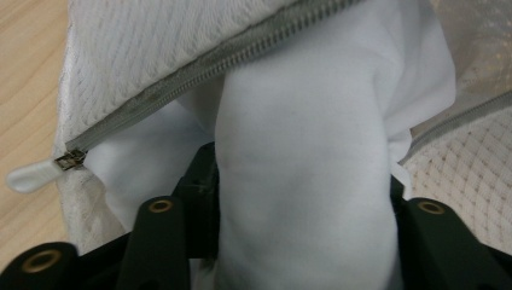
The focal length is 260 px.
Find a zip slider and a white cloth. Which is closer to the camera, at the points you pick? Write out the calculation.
Zip slider: pixel (29, 178), depth ≈ 12.5 cm
White cloth: pixel (323, 105), depth ≈ 6.2 cm
Comparison: 6.2 < 12.5
Closer: white cloth
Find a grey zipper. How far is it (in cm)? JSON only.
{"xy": [297, 16], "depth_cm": 5.9}
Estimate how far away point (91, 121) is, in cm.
9.9
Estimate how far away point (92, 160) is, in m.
0.12
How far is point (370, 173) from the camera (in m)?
0.06
